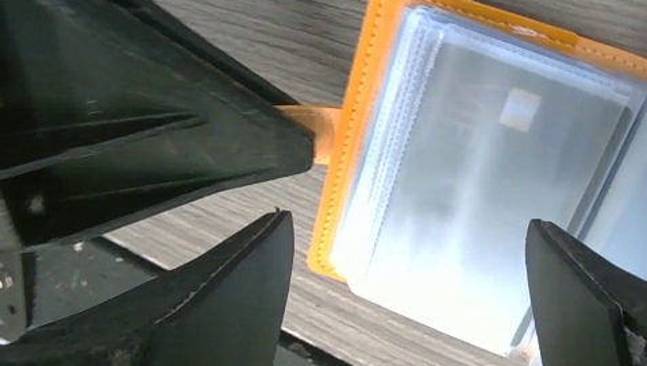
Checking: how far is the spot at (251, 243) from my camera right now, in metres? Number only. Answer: 0.128
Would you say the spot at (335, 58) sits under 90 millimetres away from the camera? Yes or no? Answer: No.
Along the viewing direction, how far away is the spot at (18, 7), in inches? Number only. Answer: 5.1
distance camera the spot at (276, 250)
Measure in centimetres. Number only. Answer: 14.1
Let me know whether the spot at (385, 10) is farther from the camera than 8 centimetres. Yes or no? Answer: Yes.
